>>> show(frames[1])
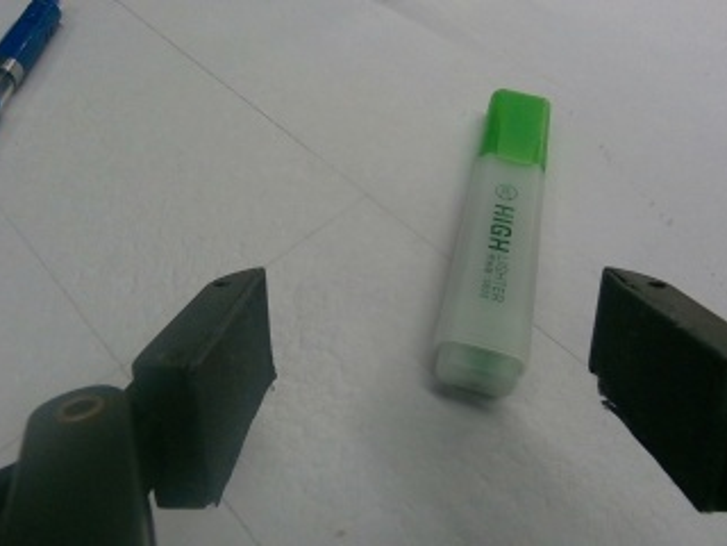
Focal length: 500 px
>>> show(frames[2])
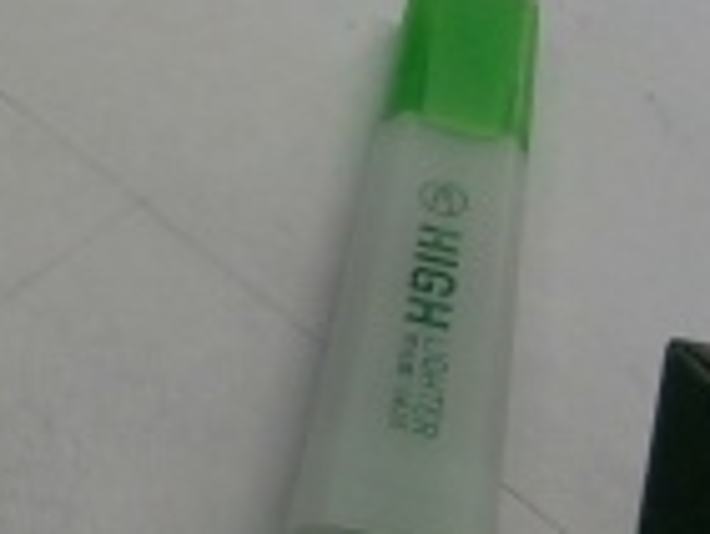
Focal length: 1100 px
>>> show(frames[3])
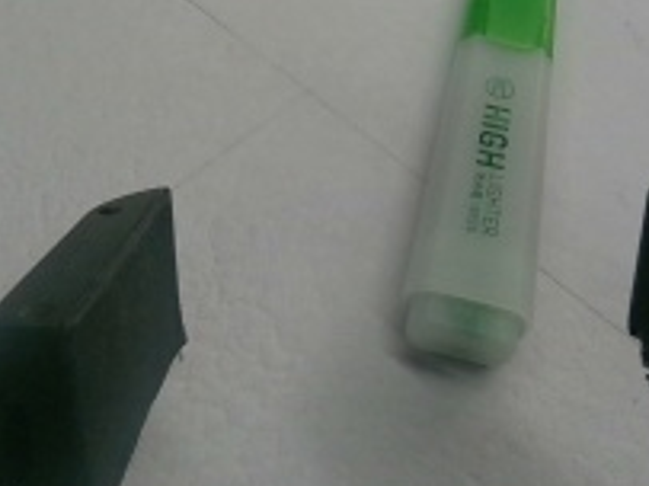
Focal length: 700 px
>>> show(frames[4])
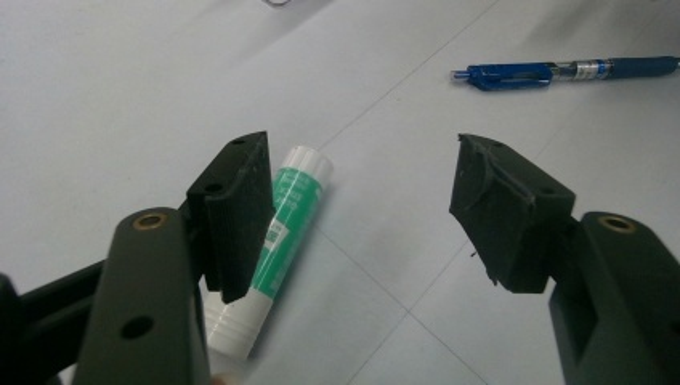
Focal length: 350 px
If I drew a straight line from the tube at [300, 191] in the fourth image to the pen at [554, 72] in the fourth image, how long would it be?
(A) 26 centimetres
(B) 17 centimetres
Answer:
(B) 17 centimetres
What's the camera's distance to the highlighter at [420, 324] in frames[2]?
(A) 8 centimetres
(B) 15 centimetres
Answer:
(B) 15 centimetres
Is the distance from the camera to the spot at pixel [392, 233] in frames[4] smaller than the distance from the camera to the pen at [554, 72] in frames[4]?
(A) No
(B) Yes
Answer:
(B) Yes
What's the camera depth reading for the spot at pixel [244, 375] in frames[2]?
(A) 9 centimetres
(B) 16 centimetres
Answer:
(B) 16 centimetres
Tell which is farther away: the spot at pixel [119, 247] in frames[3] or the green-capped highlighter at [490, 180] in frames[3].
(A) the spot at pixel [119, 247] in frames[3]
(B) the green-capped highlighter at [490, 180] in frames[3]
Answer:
(B) the green-capped highlighter at [490, 180] in frames[3]
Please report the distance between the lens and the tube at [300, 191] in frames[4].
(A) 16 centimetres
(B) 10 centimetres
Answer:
(A) 16 centimetres
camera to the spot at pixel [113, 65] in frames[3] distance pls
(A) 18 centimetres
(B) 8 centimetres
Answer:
(A) 18 centimetres
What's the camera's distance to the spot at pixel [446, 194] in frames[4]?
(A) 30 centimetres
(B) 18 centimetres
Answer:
(B) 18 centimetres
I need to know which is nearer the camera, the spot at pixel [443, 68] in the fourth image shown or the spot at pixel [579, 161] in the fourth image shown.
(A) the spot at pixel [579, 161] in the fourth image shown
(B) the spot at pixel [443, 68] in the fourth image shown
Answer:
(A) the spot at pixel [579, 161] in the fourth image shown
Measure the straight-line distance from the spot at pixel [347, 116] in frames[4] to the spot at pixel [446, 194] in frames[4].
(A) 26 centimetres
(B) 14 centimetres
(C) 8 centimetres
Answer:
(C) 8 centimetres
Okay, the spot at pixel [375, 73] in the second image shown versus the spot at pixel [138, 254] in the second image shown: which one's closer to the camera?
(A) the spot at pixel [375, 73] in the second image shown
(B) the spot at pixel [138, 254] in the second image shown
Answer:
(B) the spot at pixel [138, 254] in the second image shown
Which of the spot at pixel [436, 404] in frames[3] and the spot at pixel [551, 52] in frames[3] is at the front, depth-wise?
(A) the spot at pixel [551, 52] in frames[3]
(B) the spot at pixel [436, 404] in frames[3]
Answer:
(B) the spot at pixel [436, 404] in frames[3]
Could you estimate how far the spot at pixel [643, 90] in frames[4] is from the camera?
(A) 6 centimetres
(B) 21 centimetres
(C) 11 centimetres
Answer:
(B) 21 centimetres
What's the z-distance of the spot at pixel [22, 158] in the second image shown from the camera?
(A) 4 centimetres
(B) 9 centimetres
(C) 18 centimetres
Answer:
(C) 18 centimetres
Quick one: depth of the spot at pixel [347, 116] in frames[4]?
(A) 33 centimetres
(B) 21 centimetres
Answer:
(B) 21 centimetres
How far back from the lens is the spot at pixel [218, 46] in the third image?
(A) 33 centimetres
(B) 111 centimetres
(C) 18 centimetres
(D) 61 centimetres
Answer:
(C) 18 centimetres
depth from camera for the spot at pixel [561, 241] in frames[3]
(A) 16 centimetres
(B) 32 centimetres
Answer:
(A) 16 centimetres
